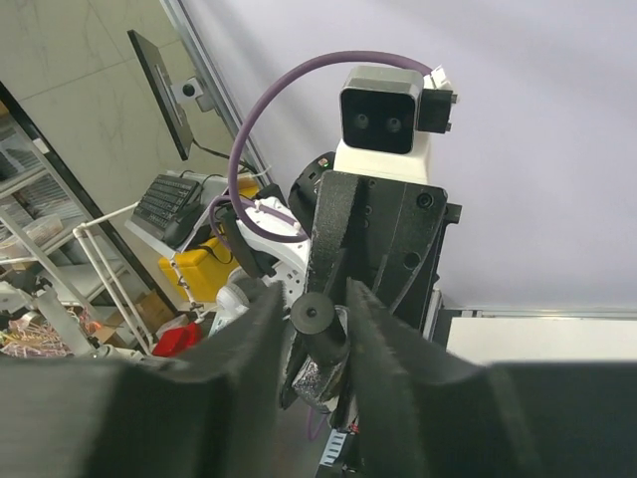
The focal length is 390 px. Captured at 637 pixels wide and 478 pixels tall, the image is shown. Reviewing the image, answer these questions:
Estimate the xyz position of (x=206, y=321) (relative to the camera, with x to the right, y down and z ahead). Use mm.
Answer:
(-727, 495, 2490)

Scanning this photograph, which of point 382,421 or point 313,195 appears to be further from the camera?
point 313,195

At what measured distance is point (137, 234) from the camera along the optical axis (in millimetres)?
919

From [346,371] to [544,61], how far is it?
56.7 cm

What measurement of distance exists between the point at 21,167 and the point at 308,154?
2581 millimetres

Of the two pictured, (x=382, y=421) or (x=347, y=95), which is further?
(x=347, y=95)

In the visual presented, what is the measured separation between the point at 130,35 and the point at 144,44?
0.161ft

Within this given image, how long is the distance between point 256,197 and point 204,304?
230.9 cm

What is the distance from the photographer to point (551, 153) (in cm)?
59.8

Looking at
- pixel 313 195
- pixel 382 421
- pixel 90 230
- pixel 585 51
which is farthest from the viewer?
pixel 90 230

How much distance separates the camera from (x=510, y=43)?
1.747ft

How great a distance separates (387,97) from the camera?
0.199 m

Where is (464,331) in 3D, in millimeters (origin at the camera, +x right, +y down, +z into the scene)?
(281, 169, 751)

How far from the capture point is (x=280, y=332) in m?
0.115

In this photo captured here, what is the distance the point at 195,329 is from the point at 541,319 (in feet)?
6.804

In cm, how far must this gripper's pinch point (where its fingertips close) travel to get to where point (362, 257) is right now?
7.1

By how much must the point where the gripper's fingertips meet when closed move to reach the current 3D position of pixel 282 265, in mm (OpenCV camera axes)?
(-53, 13, 418)

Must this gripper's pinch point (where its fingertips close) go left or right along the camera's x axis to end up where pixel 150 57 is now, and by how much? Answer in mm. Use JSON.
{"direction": "left", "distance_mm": 282}

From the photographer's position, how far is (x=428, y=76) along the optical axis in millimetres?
212

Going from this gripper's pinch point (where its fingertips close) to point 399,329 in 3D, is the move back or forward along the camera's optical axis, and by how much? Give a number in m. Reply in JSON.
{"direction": "back", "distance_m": 0.053}

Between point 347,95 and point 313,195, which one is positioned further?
point 313,195

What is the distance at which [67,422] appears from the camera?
0.101ft

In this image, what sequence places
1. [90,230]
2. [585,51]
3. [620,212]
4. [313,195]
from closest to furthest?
[313,195], [585,51], [620,212], [90,230]

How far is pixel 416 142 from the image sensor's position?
22.4 cm

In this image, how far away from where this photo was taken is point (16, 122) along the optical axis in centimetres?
219.8

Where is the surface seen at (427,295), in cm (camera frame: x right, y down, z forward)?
(5.8, 2.7, 20.8)

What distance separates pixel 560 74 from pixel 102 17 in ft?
8.771
